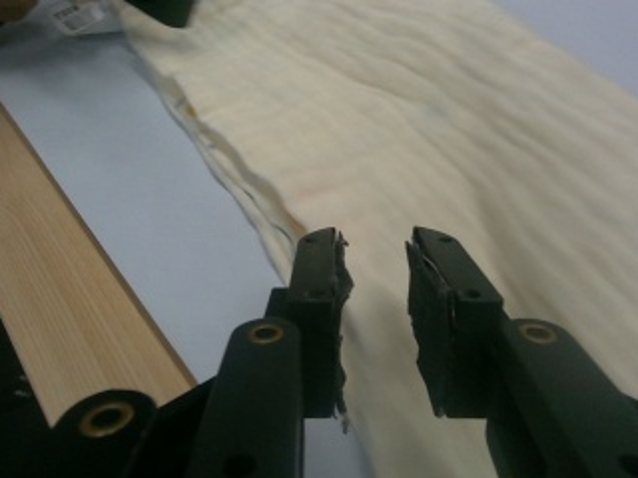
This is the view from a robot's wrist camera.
- the cloth at (x=537, y=168) to the surface at (x=627, y=80) straight line: 7 cm.
- the surface at (x=258, y=447) vs the cloth at (x=537, y=168) closest: The surface at (x=258, y=447).
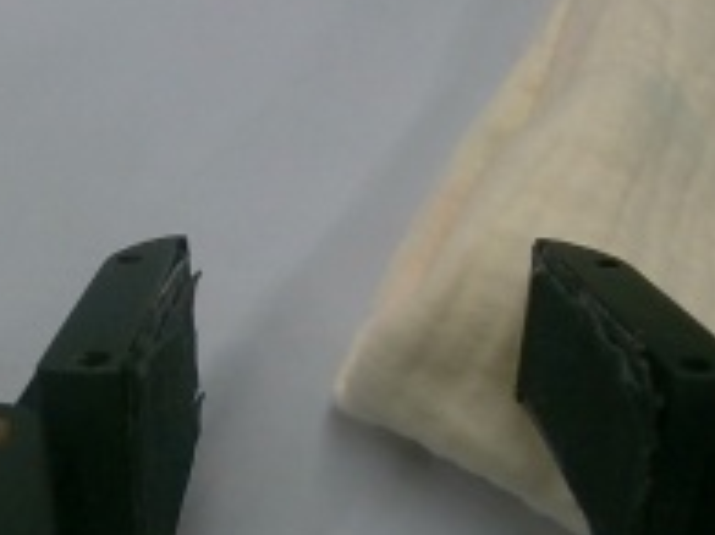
- the surface at (x=265, y=522) to the surface at (x=49, y=192) straight line: 7 cm.
- the surface at (x=49, y=192) vs the surface at (x=614, y=269) closest: The surface at (x=614, y=269).
